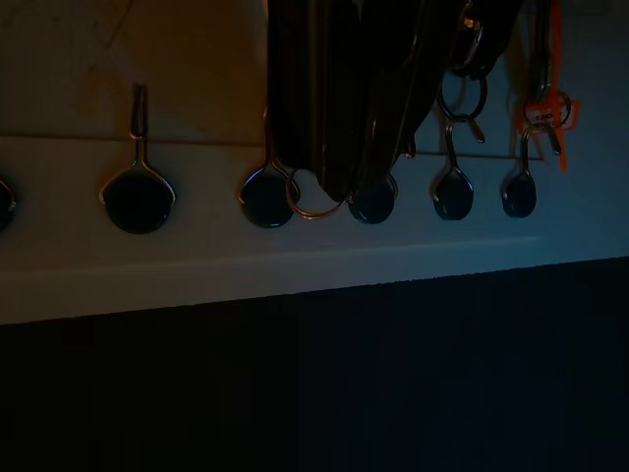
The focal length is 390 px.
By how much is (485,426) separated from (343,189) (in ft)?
0.605

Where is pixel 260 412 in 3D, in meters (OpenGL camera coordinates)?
(-0.021, -0.068, -0.154)

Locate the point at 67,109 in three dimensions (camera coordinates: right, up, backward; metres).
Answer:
(-0.074, 0.040, -0.116)

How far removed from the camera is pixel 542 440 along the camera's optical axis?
0.752 feet

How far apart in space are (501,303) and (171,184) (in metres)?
0.174

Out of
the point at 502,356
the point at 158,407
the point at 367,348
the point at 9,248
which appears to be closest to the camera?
the point at 9,248

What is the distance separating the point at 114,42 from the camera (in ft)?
0.392

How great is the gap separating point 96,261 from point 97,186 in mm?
23

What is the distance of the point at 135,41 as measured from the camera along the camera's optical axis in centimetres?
12.2

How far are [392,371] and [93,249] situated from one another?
0.134 meters

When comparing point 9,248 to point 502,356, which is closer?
point 9,248

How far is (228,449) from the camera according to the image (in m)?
0.150

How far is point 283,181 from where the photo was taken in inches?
5.57

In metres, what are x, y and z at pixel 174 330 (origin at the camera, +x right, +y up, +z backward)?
(-0.049, -0.031, -0.136)

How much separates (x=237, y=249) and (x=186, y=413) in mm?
64

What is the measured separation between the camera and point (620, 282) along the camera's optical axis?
251mm

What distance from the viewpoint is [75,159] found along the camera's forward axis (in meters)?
0.117

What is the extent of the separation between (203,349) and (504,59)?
0.188 meters

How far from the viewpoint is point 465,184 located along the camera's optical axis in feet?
0.571

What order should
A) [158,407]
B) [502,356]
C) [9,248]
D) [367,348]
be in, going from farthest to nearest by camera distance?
[502,356] > [367,348] > [158,407] > [9,248]

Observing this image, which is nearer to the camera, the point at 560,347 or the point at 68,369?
the point at 68,369

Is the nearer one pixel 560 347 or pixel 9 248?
pixel 9 248

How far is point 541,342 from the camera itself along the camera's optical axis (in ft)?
0.733
